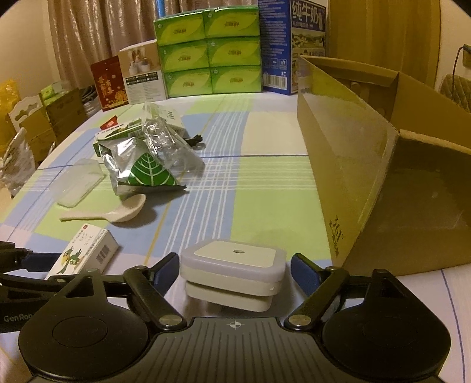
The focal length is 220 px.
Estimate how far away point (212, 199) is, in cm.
24.7
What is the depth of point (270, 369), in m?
0.039
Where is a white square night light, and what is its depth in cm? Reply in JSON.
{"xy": [234, 272], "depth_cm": 10.6}
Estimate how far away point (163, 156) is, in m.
0.252
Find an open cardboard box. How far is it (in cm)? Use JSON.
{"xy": [383, 165], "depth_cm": 8.9}
